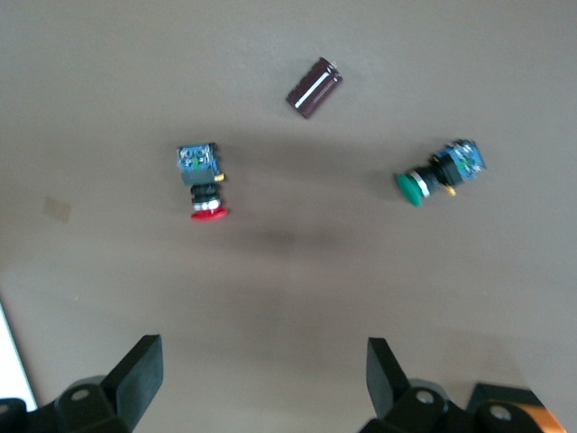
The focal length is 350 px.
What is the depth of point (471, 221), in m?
0.39
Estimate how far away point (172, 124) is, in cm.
36.1
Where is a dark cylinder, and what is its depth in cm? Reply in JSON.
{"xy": [315, 87], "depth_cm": 32.1}
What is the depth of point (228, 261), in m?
0.41
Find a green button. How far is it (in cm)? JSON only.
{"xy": [439, 172], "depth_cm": 34.6}
